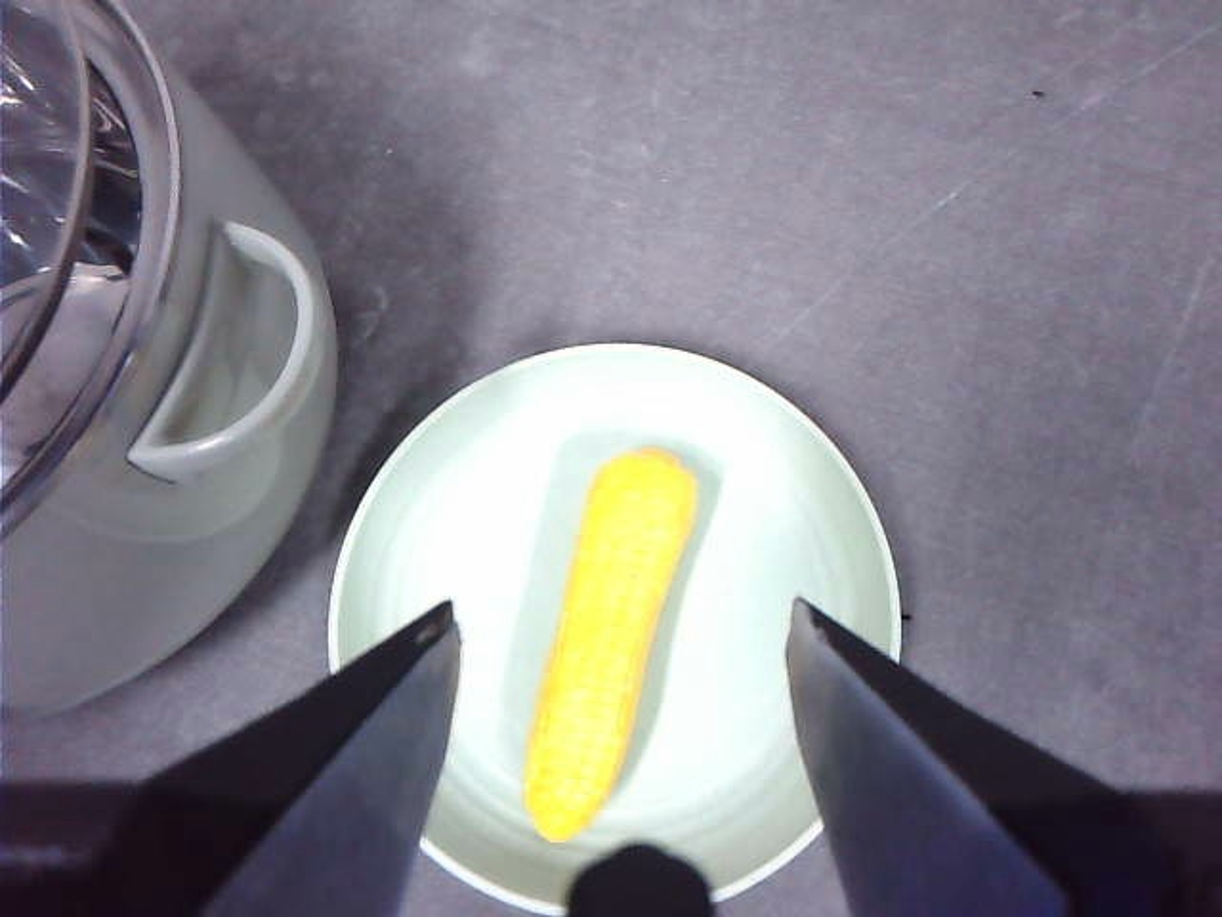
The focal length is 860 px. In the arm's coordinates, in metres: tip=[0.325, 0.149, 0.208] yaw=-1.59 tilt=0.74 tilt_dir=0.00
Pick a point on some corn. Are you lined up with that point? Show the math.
Corn: pixel (613, 629)
Where the gripper would land if it went straight down: (628, 708)
Gap right in the picture ≈ -0.004 m
Gap up in the picture ≈ 0.025 m
Picture right, in the arm's axes = (cos(yaw), sin(yaw)) = (cos(-1.59), sin(-1.59)) = (-0.019, -1.000)
Picture up, in the arm's axes = (-sin(yaw), cos(yaw)) = (1.000, -0.019)
Move = gap right × picture right + gap up × picture up = -0.004 × (-0.019, -1.000) + 0.025 × (1.000, -0.019) = (0.025, 0.004) m
Goal = tip + move = (0.325, 0.149) + (0.025, 0.004) = (0.350, 0.153) m
Distance to move = √(0.025² + 0.004²) = 0.025 m
Lined up (within 0.02 m)? 0.025 ≥ 0.02, so no
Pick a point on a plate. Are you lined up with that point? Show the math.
Plate: pixel (820, 514)
Where the gripper would land if it went straight down: (628, 708)
Gap right in the picture ≈ 0.072 m
Gap up in the picture ≈ 0.072 m
Picture right, in the arm's axes = (cos(yaw), sin(yaw)) = (cos(-1.59), sin(-1.59)) = (-0.019, -1.000)
Picture up, in the arm's axes = (-sin(yaw), cos(yaw)) = (1.000, -0.019)
Move = gap right × picture right + gap up × picture up = 0.072 × (-0.019, -1.000) + 0.072 × (1.000, -0.019) = (0.071, -0.073) m
Goal = tip + move = (0.325, 0.149) + (0.071, -0.073) = (0.396, 0.076) m
Distance to move = √(0.071² + (-0.073)²) = 0.102 m
Lined up (within 0.02 m)? 0.102 ≥ 0.02, so no
